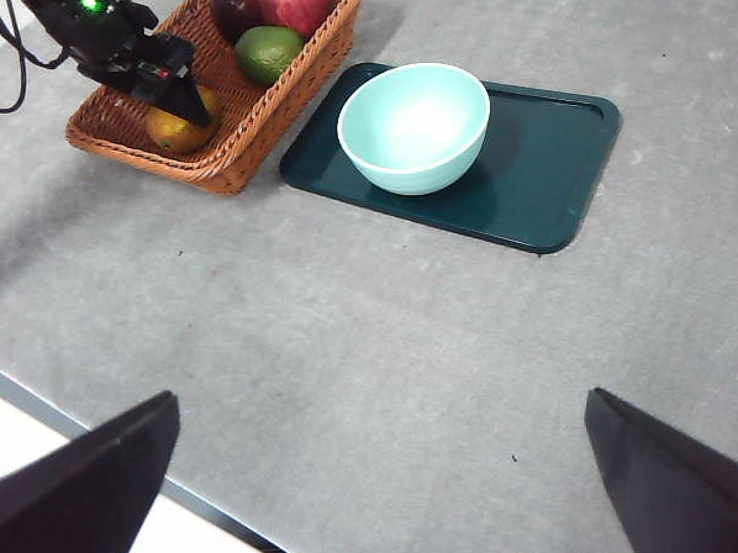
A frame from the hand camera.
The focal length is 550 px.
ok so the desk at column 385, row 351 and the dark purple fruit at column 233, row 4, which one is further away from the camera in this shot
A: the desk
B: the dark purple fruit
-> B
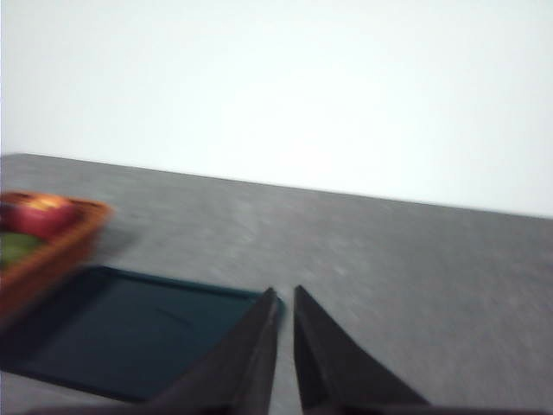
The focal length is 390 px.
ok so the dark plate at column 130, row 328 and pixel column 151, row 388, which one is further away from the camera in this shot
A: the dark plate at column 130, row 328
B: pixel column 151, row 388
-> A
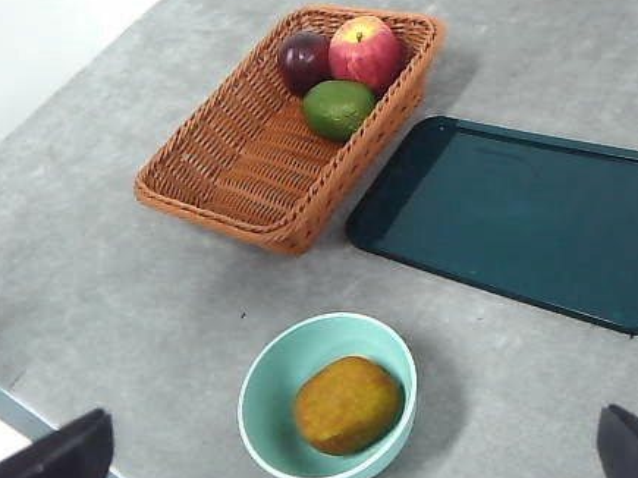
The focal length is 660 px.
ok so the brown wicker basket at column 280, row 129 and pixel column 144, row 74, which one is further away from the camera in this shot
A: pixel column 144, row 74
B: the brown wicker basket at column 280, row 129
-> A
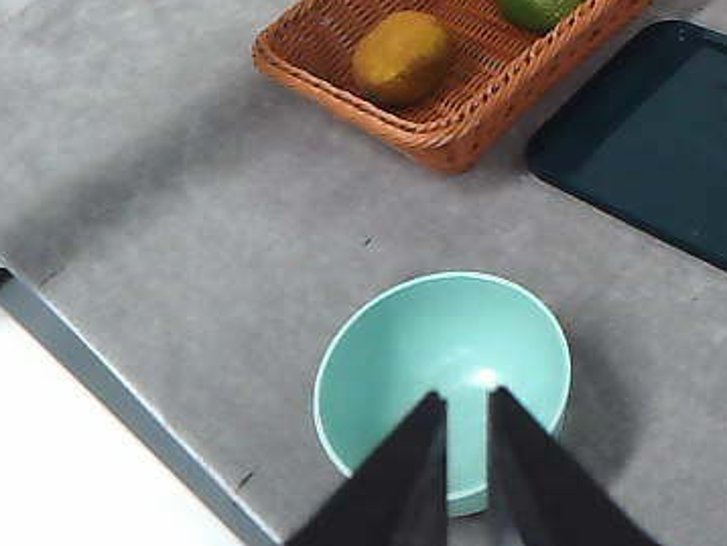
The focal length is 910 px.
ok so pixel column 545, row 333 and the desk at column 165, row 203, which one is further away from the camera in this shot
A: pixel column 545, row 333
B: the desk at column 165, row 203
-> B
